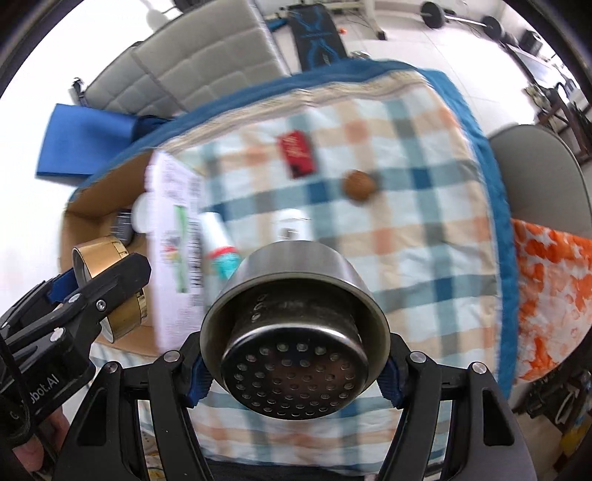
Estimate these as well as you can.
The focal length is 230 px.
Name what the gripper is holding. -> A metal cup with a perforated base
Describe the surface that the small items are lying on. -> A checked cloth with a blue border
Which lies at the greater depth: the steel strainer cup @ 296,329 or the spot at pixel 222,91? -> the spot at pixel 222,91
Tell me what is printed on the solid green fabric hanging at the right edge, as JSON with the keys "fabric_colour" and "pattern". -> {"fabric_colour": "orange and white, not solid green", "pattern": "blotchy, flower-like print"}
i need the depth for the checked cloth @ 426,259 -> 234 millimeters
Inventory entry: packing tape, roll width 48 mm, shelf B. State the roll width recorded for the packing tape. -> 48 mm
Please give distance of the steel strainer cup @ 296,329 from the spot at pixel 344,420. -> 283 millimeters
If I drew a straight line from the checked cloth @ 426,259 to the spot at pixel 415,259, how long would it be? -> 13 millimeters
